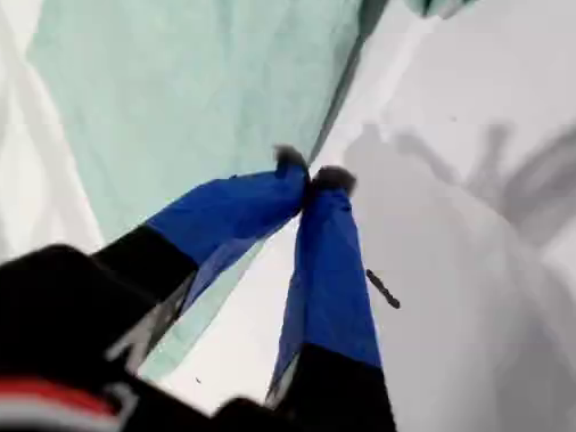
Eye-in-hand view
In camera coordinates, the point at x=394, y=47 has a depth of 22.6 centimeters.
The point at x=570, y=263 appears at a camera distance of 18.0 centimeters.
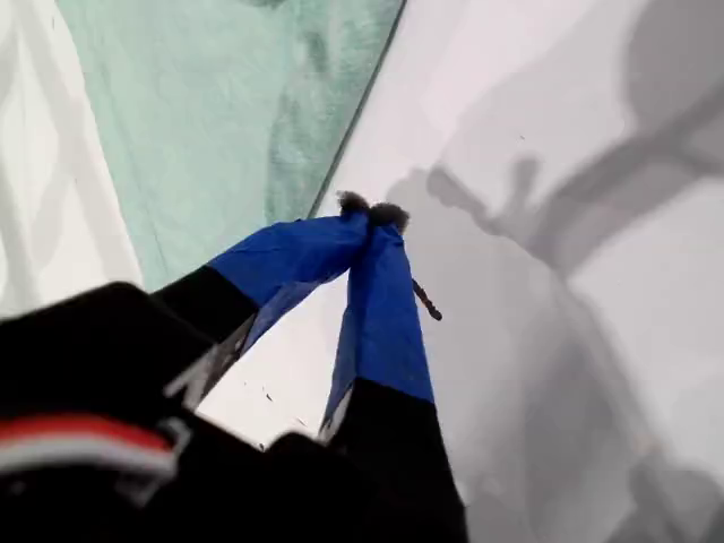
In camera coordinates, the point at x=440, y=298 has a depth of 23.2 centimeters.
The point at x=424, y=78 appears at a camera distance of 22.8 centimeters.
